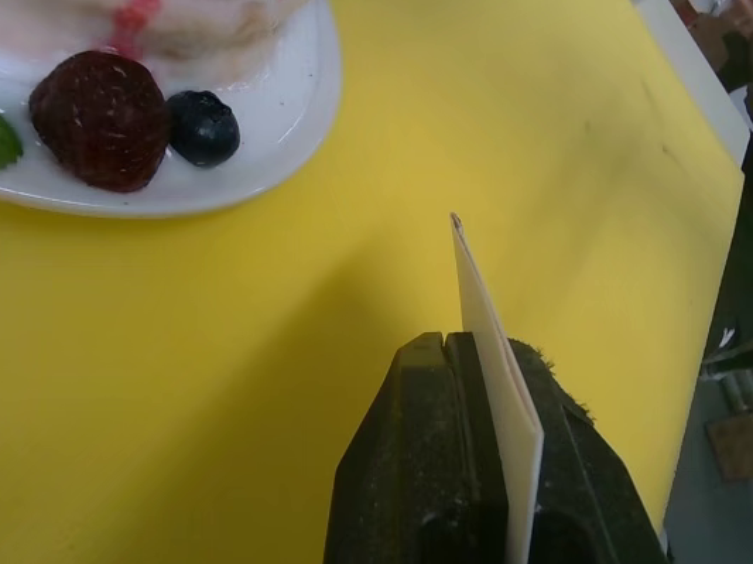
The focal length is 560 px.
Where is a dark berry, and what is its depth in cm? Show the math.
Position in the image: (205, 137)
Opposite edges: (200, 91), (208, 167)
Span in the image = √((208 - 200)² + (167 - 91)²) = 76 px
Real span ≈ 1.3 cm
Distance from the camera = focal length · real span / span in the image = 560 · 1.3 / 76 = 9.6 cm
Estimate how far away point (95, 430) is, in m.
0.083
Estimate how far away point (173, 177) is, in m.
0.089
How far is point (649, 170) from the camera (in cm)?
27.1
